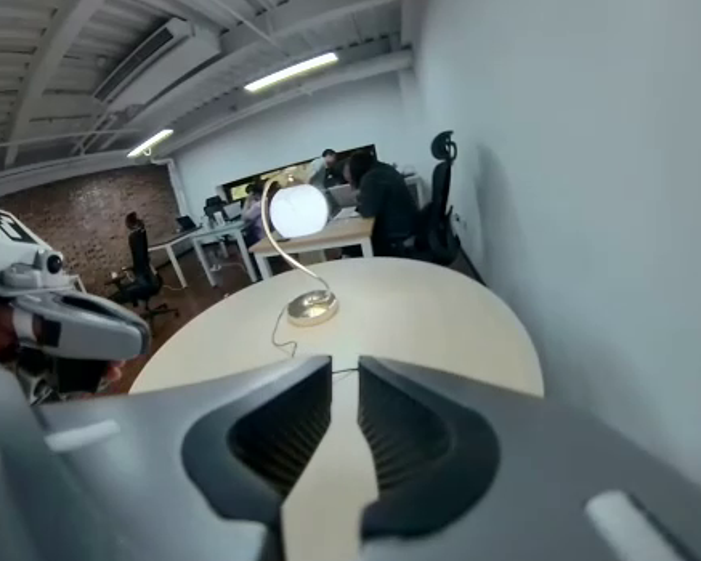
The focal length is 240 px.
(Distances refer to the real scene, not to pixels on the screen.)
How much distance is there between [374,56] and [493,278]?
10.013 feet

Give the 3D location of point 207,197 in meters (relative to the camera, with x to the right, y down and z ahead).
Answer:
(-2.952, -1.646, 4.343)

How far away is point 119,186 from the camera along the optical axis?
3416 mm

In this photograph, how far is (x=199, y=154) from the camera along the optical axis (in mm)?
3870

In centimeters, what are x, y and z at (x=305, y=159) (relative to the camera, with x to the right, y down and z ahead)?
(-73.2, -196.9, 360.2)

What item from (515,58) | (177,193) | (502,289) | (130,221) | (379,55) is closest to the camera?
(515,58)

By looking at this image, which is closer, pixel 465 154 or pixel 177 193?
pixel 465 154

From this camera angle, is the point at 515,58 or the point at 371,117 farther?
the point at 371,117

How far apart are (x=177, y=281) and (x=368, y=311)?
397.3 centimetres

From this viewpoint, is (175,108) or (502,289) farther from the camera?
(175,108)

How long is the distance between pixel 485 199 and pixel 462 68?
80.2 cm

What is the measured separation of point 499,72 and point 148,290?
3.176 meters

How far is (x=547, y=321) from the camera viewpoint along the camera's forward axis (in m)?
0.803

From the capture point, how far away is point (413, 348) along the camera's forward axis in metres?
0.488

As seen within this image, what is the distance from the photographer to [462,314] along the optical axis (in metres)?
0.537

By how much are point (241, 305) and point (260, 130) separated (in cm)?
388.0

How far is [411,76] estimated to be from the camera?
2.508 metres

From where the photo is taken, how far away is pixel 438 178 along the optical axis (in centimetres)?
125.6

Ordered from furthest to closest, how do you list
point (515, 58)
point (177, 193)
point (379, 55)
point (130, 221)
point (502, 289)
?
point (177, 193) → point (379, 55) → point (130, 221) → point (502, 289) → point (515, 58)

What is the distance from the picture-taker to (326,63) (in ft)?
8.009

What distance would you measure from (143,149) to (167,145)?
477mm

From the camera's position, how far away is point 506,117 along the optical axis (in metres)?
0.791

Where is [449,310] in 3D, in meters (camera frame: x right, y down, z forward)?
(0.237, 0.074, 0.564)
